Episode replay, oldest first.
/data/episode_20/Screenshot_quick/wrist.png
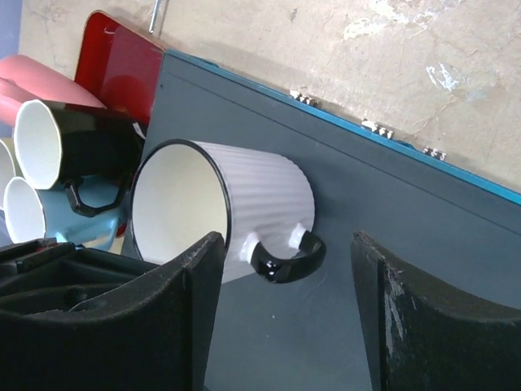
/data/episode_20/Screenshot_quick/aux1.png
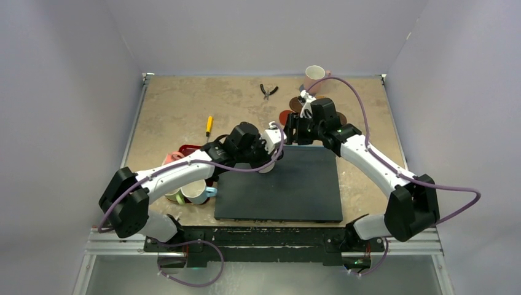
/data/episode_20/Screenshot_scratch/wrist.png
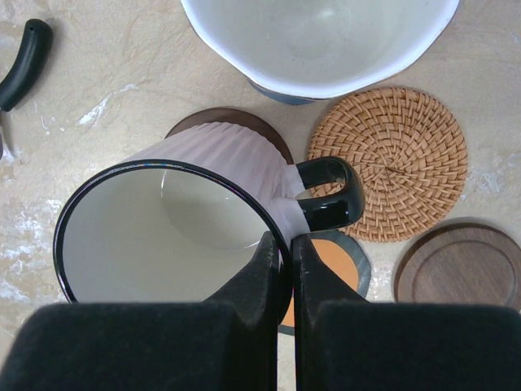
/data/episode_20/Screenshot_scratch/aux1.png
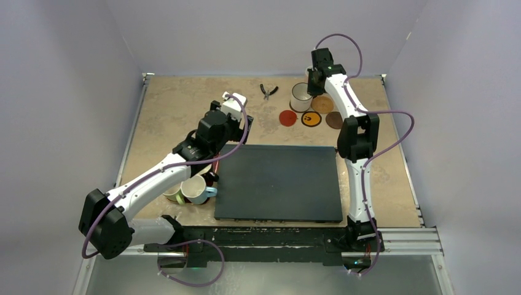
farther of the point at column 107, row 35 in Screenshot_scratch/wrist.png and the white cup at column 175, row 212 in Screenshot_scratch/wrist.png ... point at column 107, row 35 in Screenshot_scratch/wrist.png
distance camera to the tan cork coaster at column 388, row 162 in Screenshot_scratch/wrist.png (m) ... 0.214
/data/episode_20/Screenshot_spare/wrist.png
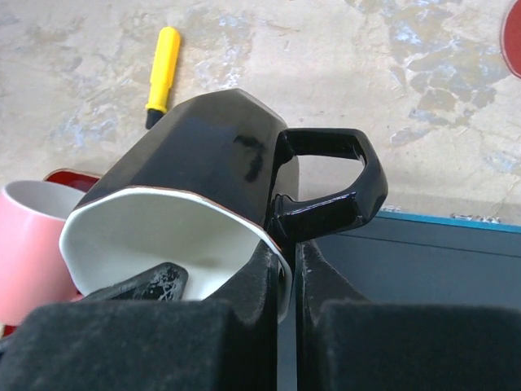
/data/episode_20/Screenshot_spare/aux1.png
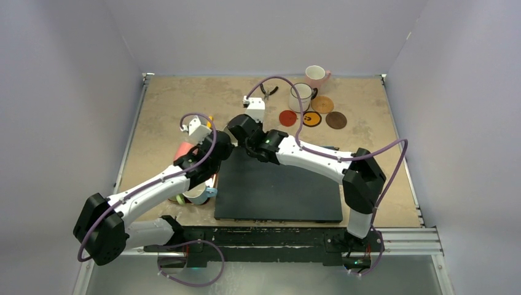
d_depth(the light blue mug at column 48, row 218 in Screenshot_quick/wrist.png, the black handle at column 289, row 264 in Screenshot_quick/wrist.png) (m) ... 0.174
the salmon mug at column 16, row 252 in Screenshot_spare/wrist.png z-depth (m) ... 0.276
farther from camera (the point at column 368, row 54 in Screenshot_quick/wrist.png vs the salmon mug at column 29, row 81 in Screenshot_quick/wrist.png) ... salmon mug at column 29, row 81 in Screenshot_quick/wrist.png
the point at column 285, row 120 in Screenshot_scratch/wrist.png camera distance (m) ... 0.219
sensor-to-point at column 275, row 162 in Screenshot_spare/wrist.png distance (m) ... 0.146
